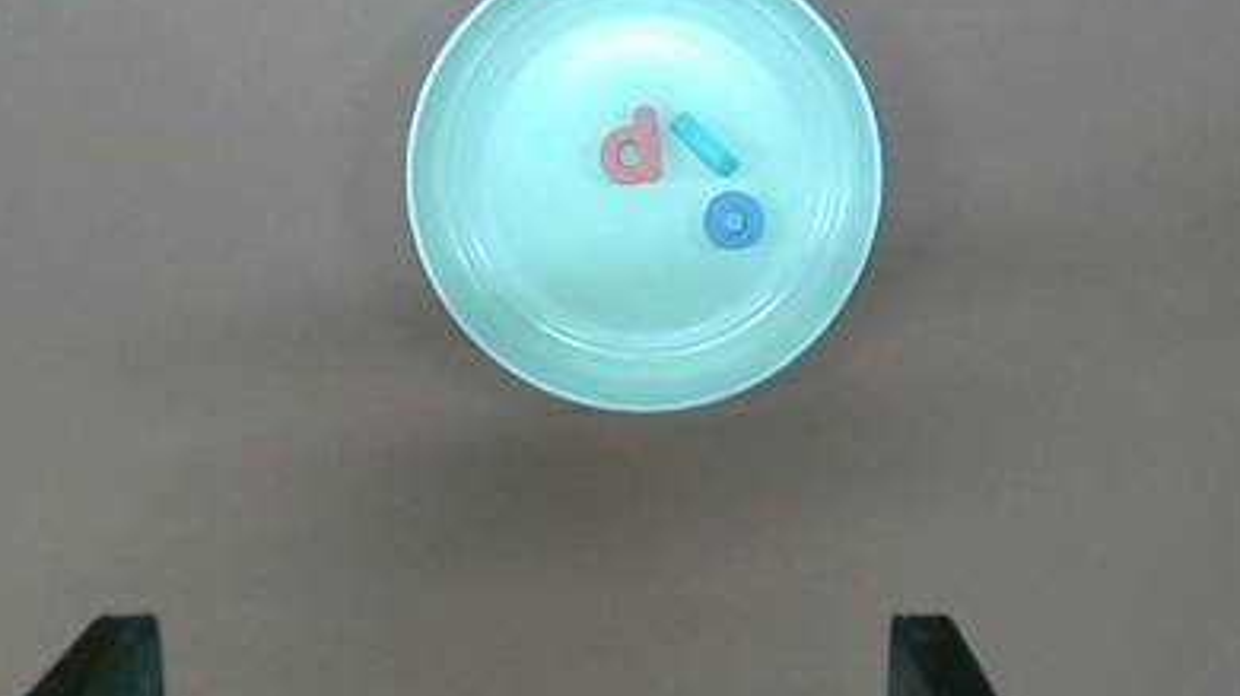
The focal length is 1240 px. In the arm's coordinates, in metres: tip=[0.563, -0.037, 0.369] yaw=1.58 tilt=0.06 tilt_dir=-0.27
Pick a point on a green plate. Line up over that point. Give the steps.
Green plate: pixel (491, 259)
Spot straight below the gripper: (599, 191)
Error right in the image ≈ -0.046 m
Error up in the image ≈ -0.028 m
Image right, in the arm's axes = (cos(yaw), sin(yaw)) = (cos(1.58), sin(1.58)) = (-0.009, 1.000)
Image up, in the arm's axes = (-sin(yaw), cos(yaw)) = (-1.000, -0.009)
Move = error right * image right + error up * image up = -0.046 * (-0.009, 1.000) + (-0.028) * (-1.000, -0.009) = (0.028, -0.046) m
Goal = tip + move = (0.563, -0.037) + (0.028, -0.046) = (0.591, -0.083) m
Distance to move = sqrt(0.028^2 + (-0.046)^2) = 0.054 m
Already lined up (within 0.02 m)? 0.054 >= 0.02, so no
